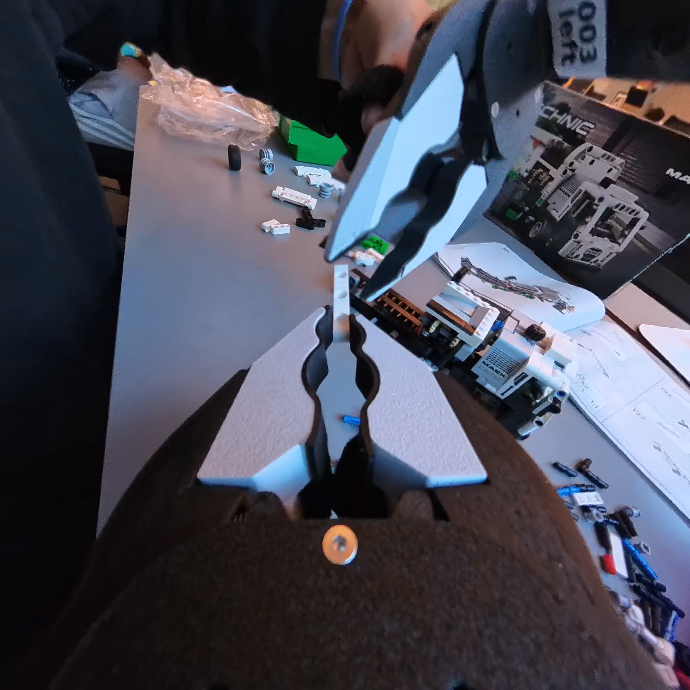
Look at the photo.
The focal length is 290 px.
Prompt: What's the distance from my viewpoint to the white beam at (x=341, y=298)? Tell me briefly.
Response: Roughly 5.8 in from the viewpoint.

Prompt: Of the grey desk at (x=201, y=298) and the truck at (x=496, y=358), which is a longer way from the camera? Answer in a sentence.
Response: My answer is the grey desk.

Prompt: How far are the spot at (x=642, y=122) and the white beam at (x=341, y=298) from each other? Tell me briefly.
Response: About 19.8 in apart.

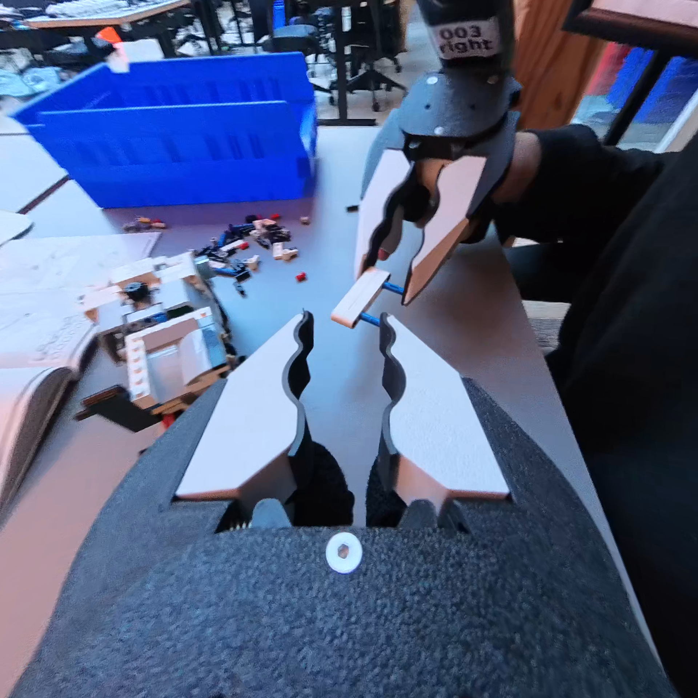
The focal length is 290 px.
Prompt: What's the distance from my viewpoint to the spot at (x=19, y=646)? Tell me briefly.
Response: Roughly 5.6 in from the viewpoint.

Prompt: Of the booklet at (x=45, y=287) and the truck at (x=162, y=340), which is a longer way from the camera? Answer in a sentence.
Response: My answer is the booklet.

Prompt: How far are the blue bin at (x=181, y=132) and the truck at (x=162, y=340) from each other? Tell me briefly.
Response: About 10.5 in apart.

